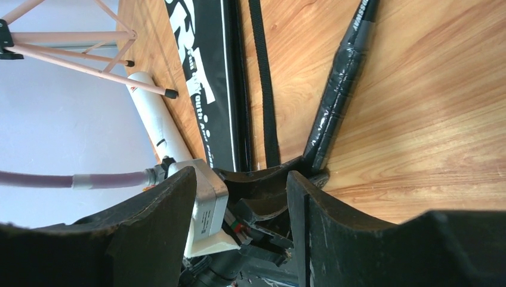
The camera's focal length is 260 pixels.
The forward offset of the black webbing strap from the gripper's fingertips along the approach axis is 5.3in.
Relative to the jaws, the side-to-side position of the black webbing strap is 1.3in right.
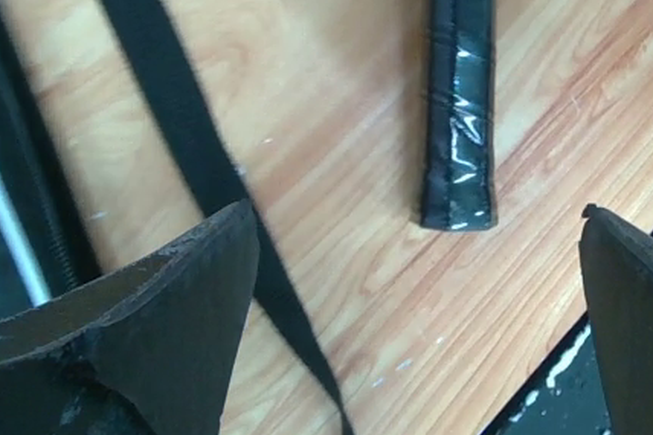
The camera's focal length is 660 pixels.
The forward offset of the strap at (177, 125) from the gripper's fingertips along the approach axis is 2.5in.
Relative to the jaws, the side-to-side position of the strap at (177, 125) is 3.2in left.
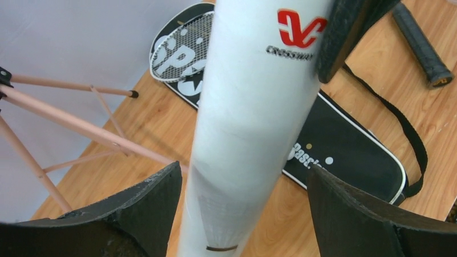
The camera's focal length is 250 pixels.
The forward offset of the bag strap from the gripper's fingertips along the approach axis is 2.3in.
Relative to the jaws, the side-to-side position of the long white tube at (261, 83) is 0.3in right.
